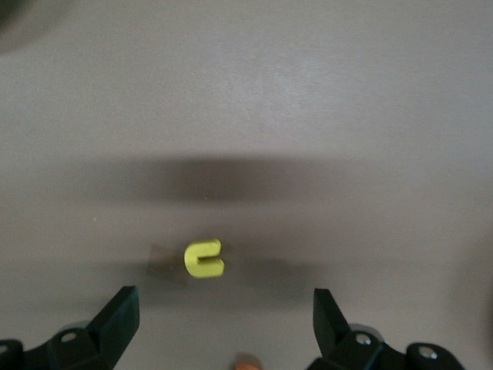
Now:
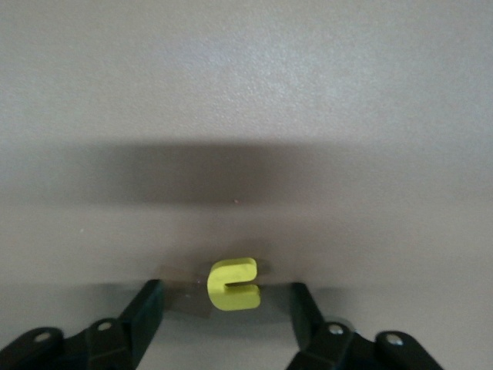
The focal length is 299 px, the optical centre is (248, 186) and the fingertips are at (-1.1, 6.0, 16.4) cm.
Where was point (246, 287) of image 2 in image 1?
[212, 260]
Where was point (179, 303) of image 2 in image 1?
[165, 273]
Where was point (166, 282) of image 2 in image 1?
[153, 256]
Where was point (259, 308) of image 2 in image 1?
[224, 276]
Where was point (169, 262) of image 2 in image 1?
[156, 242]
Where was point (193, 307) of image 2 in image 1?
[176, 276]
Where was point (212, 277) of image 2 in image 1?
[188, 252]
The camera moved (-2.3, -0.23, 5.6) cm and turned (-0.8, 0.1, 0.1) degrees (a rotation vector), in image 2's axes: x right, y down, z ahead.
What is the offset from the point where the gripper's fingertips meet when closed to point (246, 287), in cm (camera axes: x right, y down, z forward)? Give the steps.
In image 1: (212, 260)
Lens distortion: small
Corrected for the turn = (212, 260) rotated by (0.8, -0.1, -0.1) degrees = (212, 256)
Disparity in x = 212 - 246 = -34 px
Pixels from centre = 212 - 248 = -36 px
Depth = (focal length * move right - pixels from centre * move ahead) / disparity = (299 * (-2.3) - (-36) * 5.6) / (-34) = (-687.7 - (-201.6)) / (-34) = -486.1 / (-34) = 14.3 cm
Right of the camera = (x - centre x) * depth / focal length = (246 - 248) * 14.3 / 299 = -0.1 cm
Down from the camera = (y - centre y) * depth / focal length = (287 - 186) * 14.3 / 299 = 4.8 cm
Offset = (right, down, depth) - fingertips = (-0.1, 4.8, 14.3) - (-1.1, 6.0, 16.4) = (1.0, -1.2, -2.1) cm
Would closing now pinch that exact spot? maybe
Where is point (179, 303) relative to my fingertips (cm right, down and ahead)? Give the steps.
In image 1: (165, 273)
Lens distortion: small
Corrected for the turn = (165, 273) rotated by (0.8, -0.1, -0.1) degrees = (165, 269)
Disparity in y = 269 - 303 = -34 px
Pixels from centre = 269 - 186 = 83 px
Depth = (focal length * move down - pixels from centre * move ahead) / disparity = (299 * (-0.23) - 83 * 5.6) / (-34) = (-68.77 - 464.8) / (-34) = -533.57 / (-34) = 15.7 cm
Right of the camera = (x - centre x) * depth / focal length = (179 - 248) * 15.7 / 299 = -3.6 cm
Down from the camera = (y - centre y) * depth / focal length = (303 - 186) * 15.7 / 299 = 6.1 cm
Offset = (right, down, depth) - fingertips = (-3.6, 6.1, 15.7) - (-1.1, 6.0, 16.4) = (-2.5, 0.1, -0.7) cm
Would closing now pinch that exact spot? maybe
